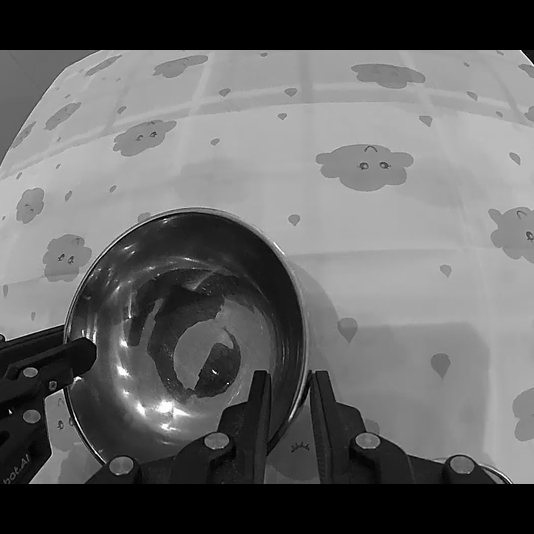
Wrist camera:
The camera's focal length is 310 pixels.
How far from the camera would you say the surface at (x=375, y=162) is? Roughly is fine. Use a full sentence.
The estimated depth of the surface at (x=375, y=162) from the camera is 204mm.
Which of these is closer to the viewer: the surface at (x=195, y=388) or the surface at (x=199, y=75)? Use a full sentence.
Looking at the surface at (x=195, y=388) and the surface at (x=199, y=75), what sits nearer the lens is the surface at (x=195, y=388).
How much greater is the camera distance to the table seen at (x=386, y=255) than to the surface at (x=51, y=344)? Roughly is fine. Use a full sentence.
Behind the surface at (x=51, y=344), at a greater camera distance, sits the table seen at (x=386, y=255), by 47mm.
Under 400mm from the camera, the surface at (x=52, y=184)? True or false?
true
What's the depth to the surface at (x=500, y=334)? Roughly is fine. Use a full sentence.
From the viewpoint of this photo, the surface at (x=500, y=334) is 146mm away.
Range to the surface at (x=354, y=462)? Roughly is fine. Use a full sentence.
The camera's distance to the surface at (x=354, y=462) comes out to 66mm.
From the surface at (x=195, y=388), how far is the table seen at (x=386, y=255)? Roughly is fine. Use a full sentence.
The Euclidean distance from the surface at (x=195, y=388) to the table seen at (x=386, y=255) measures 133mm.
